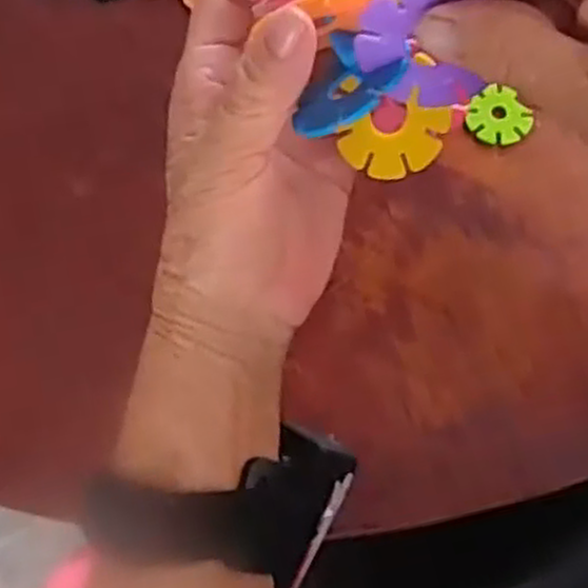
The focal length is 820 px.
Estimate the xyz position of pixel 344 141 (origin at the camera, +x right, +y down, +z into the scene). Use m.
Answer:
(0.017, -0.054, 0.286)

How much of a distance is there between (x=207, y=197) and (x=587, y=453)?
0.697ft

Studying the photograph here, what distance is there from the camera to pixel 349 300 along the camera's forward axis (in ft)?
1.236

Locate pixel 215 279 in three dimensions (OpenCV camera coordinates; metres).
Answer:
(-0.025, -0.005, 0.262)

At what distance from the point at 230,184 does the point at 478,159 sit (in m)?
0.176

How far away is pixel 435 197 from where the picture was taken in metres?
0.384

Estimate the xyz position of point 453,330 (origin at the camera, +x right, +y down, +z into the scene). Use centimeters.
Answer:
(7.0, 1.5, 37.3)

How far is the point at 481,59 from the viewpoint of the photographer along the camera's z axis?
22.4 centimetres

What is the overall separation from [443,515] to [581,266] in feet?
0.411

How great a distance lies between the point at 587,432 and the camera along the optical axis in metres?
0.365

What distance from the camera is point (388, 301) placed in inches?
14.80

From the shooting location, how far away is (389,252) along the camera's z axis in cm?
38.1

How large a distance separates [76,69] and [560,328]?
0.859 feet

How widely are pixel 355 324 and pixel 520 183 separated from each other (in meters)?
0.100

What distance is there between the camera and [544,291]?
37.6 cm

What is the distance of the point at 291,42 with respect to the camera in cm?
22.8

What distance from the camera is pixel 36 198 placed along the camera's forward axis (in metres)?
0.390
